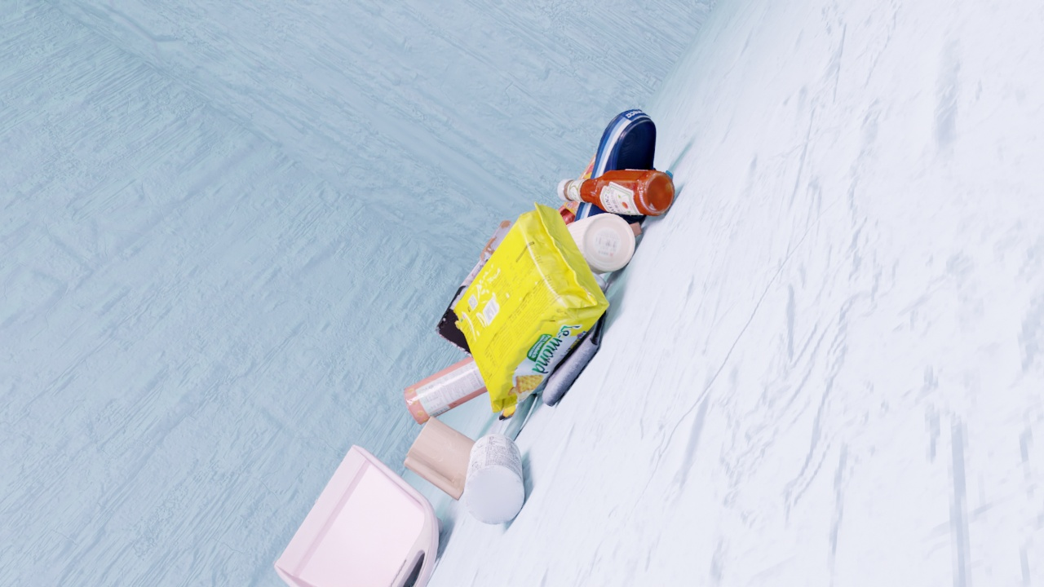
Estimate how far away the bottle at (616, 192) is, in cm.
101.6
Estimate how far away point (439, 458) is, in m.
1.170
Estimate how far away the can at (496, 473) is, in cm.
77.5
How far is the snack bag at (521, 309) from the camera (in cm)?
91.7
